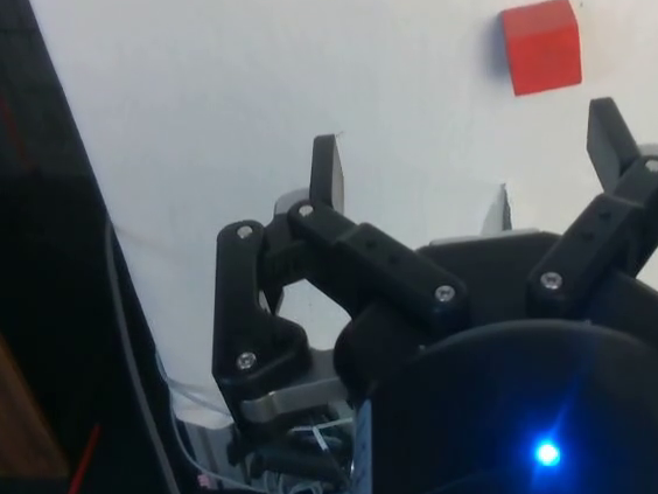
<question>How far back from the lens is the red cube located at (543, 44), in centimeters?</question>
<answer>Depth: 50.8 centimeters.</answer>
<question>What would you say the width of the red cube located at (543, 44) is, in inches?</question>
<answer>My estimate is 2.0 inches.</answer>
